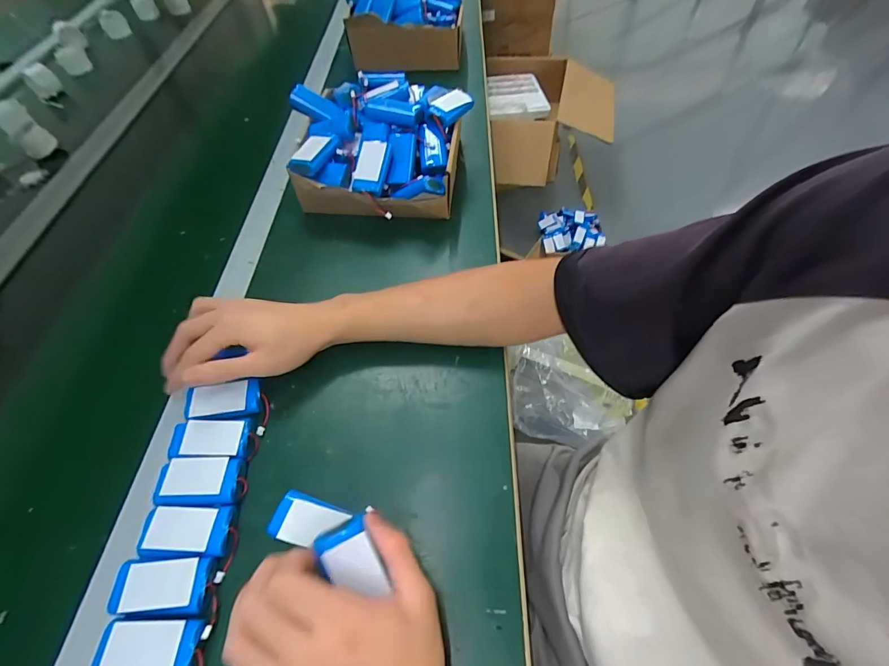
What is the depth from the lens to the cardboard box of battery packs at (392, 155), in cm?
54.4
